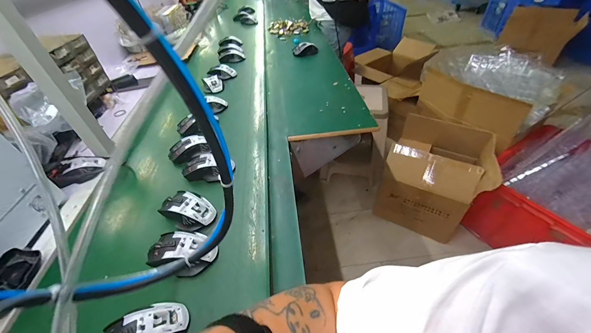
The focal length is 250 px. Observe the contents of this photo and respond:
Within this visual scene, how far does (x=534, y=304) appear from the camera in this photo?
5.36 inches

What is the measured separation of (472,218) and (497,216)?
0.369 feet

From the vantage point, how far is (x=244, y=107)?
100.8cm

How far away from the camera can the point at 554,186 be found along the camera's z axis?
0.987 meters

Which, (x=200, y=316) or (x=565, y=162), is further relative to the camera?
(x=565, y=162)

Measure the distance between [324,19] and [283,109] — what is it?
0.761 metres

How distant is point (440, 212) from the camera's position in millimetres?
1119

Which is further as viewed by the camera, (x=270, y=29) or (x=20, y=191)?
(x=270, y=29)

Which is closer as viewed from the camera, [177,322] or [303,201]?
[177,322]

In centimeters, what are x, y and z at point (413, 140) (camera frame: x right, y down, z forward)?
(60.1, -13.2, 130.1)

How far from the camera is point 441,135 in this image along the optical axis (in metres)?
1.219

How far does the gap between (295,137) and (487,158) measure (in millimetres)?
853

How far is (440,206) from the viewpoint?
1.092 meters

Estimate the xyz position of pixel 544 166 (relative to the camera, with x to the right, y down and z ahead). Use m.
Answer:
(1.004, 0.001, 1.026)

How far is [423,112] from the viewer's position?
1437 millimetres

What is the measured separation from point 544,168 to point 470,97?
1.325 ft

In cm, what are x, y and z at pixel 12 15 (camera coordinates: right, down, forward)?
(-51.5, -27.5, 46.3)

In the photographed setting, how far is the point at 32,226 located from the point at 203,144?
35.4cm

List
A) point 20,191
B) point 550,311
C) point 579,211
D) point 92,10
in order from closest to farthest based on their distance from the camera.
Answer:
1. point 550,311
2. point 20,191
3. point 579,211
4. point 92,10

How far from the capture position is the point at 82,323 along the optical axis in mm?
389

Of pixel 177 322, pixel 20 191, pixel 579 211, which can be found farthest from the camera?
pixel 579 211

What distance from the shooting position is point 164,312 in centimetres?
37.0

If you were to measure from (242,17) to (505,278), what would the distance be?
1761mm
